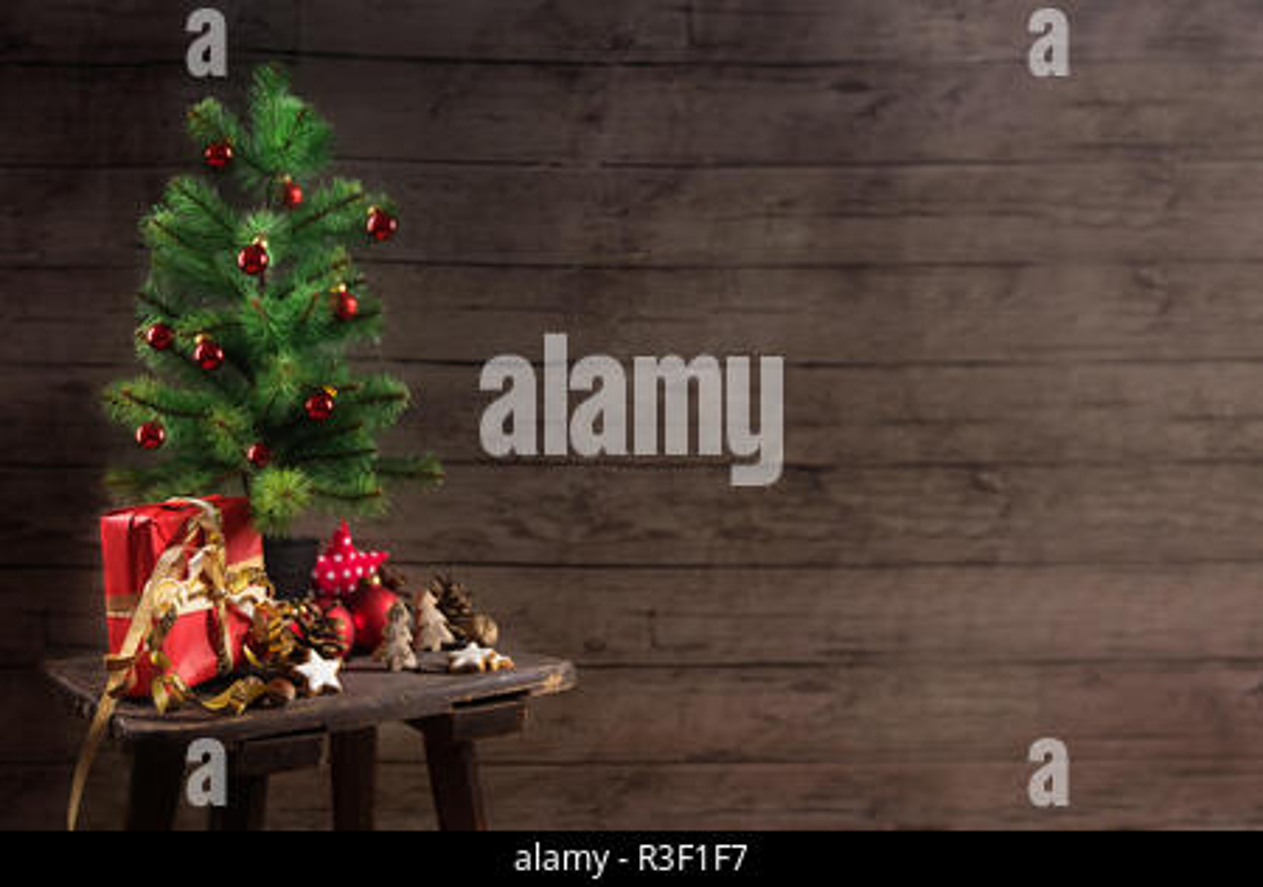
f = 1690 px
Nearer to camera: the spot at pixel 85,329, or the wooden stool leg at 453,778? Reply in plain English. Of the two, the spot at pixel 85,329 and the wooden stool leg at 453,778, the one nearest the camera is the wooden stool leg at 453,778.
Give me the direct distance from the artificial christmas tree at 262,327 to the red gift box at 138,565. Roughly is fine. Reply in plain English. The distance from the artificial christmas tree at 262,327 to the red gift box at 138,565 is 0.3 m.
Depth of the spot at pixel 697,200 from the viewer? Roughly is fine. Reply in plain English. The distance between the lens and the spot at pixel 697,200 is 2.0 m.
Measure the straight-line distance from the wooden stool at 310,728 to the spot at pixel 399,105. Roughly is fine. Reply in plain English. The distance of the wooden stool at 310,728 from the spot at pixel 399,105 is about 0.8 m.
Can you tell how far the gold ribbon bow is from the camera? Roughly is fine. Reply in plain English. Seen from the camera, the gold ribbon bow lies at a depth of 1.5 m.
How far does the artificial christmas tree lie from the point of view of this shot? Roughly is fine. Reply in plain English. The artificial christmas tree sits 1.6 m from the camera.
